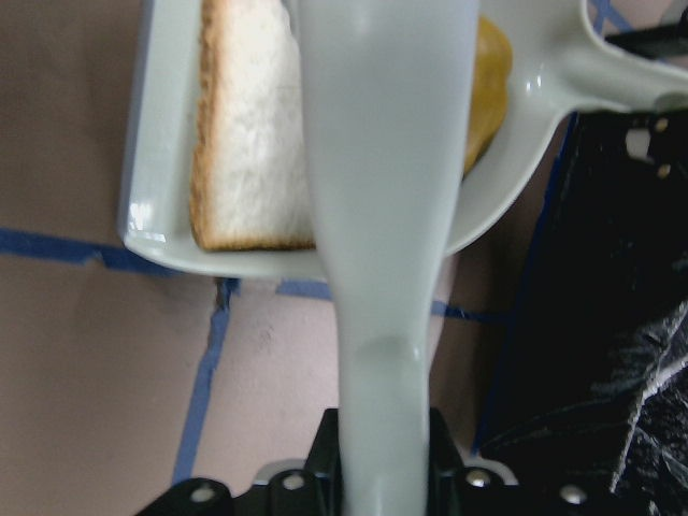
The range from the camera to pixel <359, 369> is 5.6in.
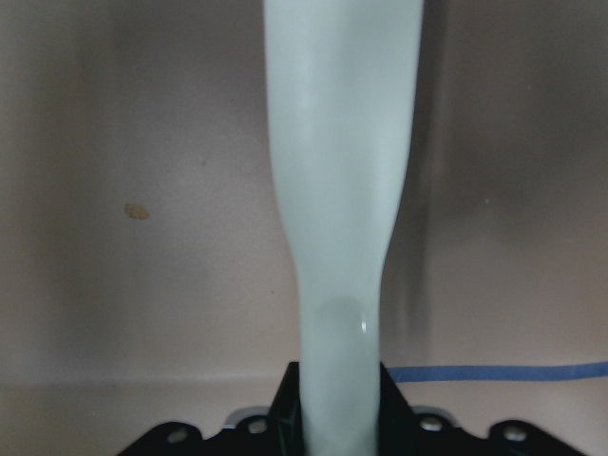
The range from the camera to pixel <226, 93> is 6.8in.
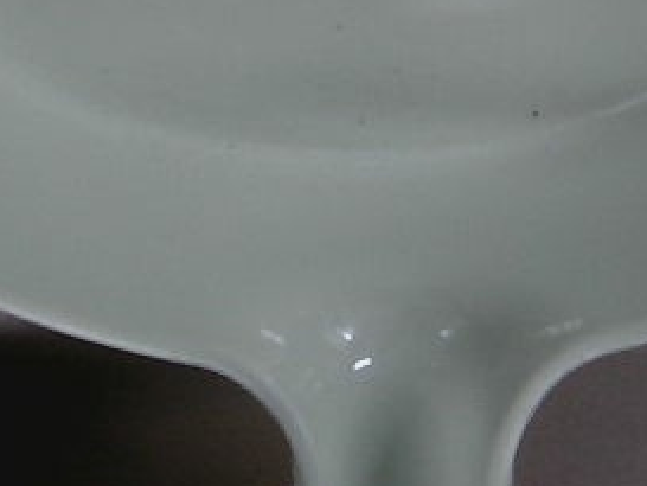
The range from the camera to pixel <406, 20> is 7.7in.
